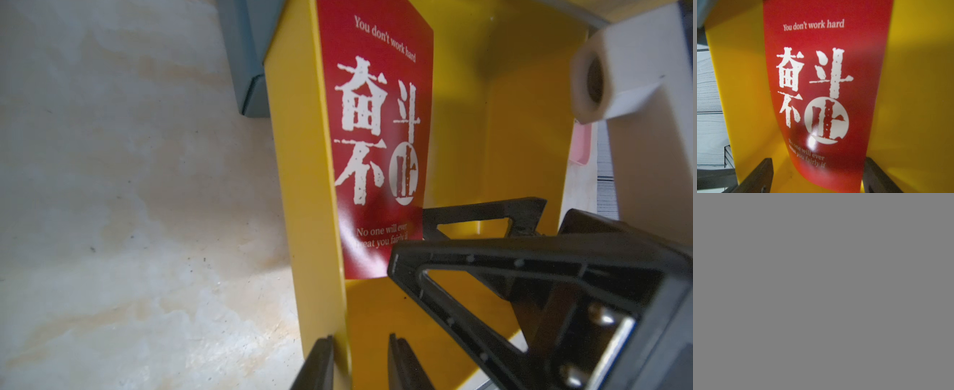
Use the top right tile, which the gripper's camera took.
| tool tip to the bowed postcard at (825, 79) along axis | 0.015 metres |
